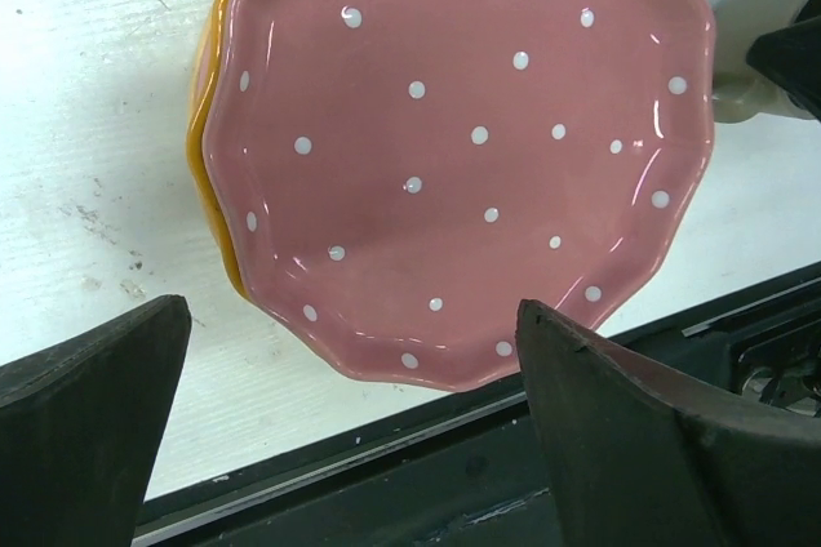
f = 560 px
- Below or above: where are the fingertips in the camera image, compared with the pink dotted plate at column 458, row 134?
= below
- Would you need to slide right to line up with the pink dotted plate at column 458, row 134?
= yep
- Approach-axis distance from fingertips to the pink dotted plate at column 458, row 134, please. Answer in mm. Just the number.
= 84
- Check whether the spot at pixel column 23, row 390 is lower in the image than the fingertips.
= yep
